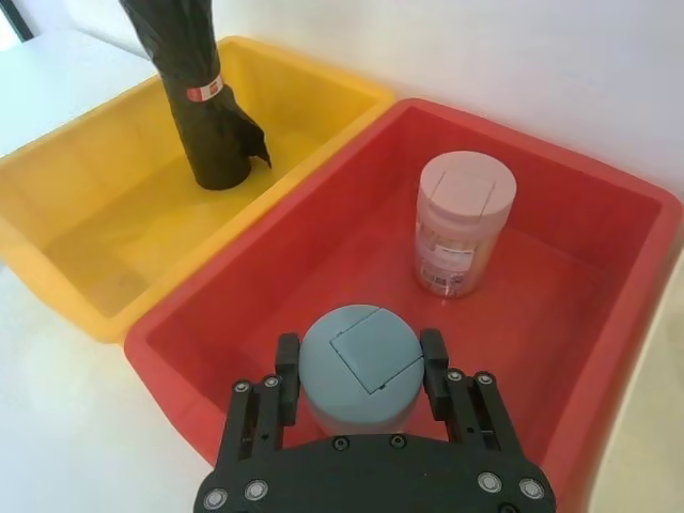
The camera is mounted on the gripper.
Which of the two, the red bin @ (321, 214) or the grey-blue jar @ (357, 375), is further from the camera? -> The red bin.
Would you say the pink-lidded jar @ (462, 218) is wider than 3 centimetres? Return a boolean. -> True
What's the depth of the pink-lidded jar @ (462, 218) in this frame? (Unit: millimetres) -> 210 millimetres.
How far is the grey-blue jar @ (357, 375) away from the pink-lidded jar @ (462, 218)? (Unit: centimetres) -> 9.8 centimetres.
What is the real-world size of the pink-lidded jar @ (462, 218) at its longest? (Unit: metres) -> 0.088 metres.
